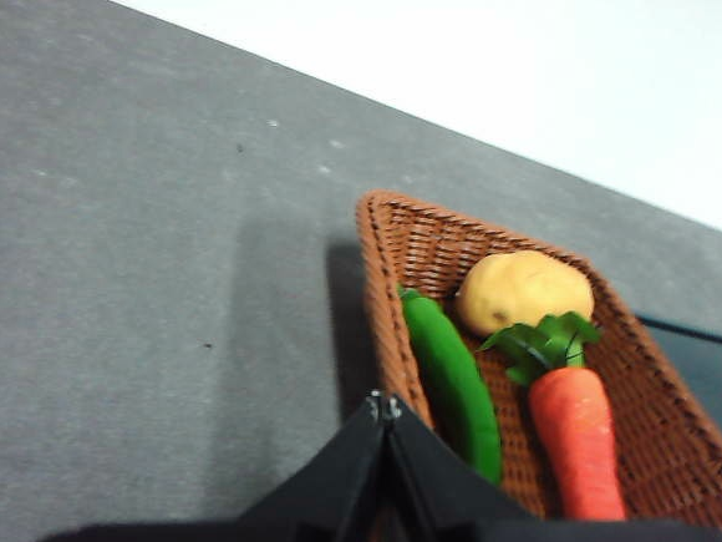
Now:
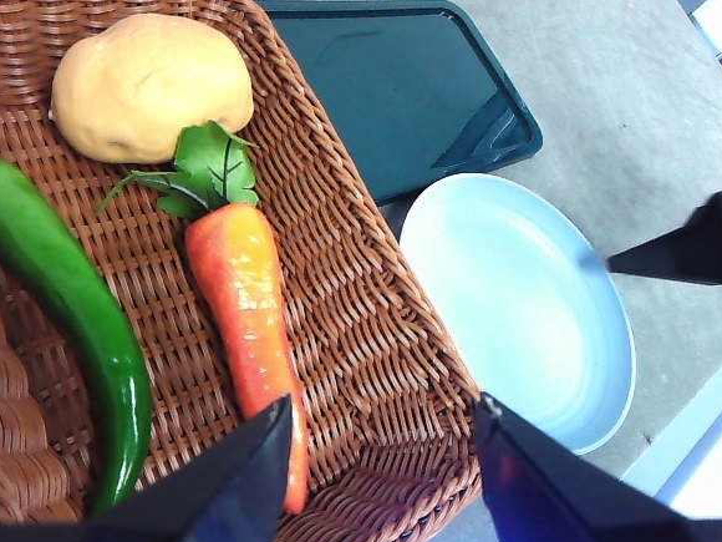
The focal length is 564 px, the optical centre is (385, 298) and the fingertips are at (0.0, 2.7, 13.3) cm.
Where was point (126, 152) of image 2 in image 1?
[501, 323]
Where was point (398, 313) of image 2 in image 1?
out of view
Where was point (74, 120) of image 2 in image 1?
[477, 294]
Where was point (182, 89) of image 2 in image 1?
[554, 288]
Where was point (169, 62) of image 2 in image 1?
[549, 271]
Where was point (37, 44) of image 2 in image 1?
[454, 262]
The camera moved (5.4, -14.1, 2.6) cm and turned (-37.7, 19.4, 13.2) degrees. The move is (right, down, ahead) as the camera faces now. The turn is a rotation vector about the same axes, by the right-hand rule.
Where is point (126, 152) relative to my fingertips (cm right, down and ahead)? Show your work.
Match in image 1: (501, 323)
Lens distortion: small
Without the rotation = (501, 323) rotated by (37.7, -19.4, -13.2) degrees = (258, -108)
Parallax in y = -108 − 152 = -260 px
Pixels from centre = -108 − 298 = -406 px
Depth = (focal length × move down − pixels from centre × move ahead) ÷ parallax = (564 × (-14.1) − (-406) × 2.6) ÷ (-260) = (-7952.4 − (-1055.6)) ÷ (-260) = -6896.8 ÷ (-260) = 26.5 cm
Right of the camera = (x − centre x) × depth ÷ focal length = (126 − 385) × 26.5 ÷ 564 = -12.2 cm
Down from the camera = (y − centre y) × depth ÷ focal length = (152 − 298) × 26.5 ÷ 564 = -6.9 cm
Offset = (right, down, depth) − fingertips = (-12.2, -6.9, 26.5) − (0.0, 2.7, 13.3) = (-12.2, -9.6, 13.2) cm
Is that point where the fingertips would close? no
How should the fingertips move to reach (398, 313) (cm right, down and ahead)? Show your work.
Match in image 1: out of view, so can't triangulate
Estimated depth ≈ 28.3 cm
Right of the camera = (x − centre x) × depth ÷ focal length = (398 − 385) × 28.3 ÷ 564 = 0.7 cm
Down from the camera = (y − centre y) × depth ÷ focal length = (313 − 298) × 28.3 ÷ 564 = 0.8 cm
Offset = (right, down, depth) − fingertips = (0.7, 0.8, 28.3) − (0.0, 2.7, 13.3) = (0.7, -1.9, 15.0) cm
Is that point where the fingertips would close? no
